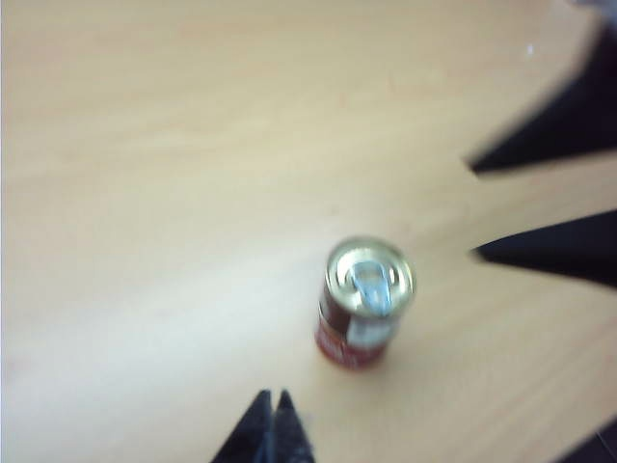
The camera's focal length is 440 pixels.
At what distance from the camera does pixel x=380, y=316 appear?
=> 25.1 cm.
Camera distance of pixel x=479, y=95?
=> 55.0 cm.
Tell me the distance from the viewpoint to pixel x=335, y=36.
=> 61.7 cm.
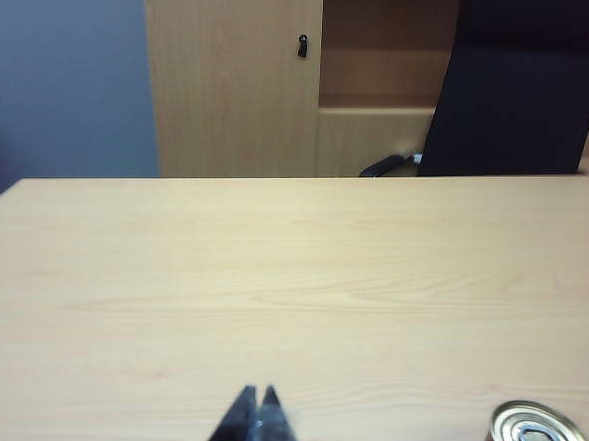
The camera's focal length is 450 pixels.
At what distance from the camera does pixel x=222, y=76 appear?
=> 139.6 cm.
Camera distance of pixel x=366, y=191?
=> 85.2 cm.
Tell me the distance from the viewpoint to pixel x=114, y=83.
=> 178.7 cm.
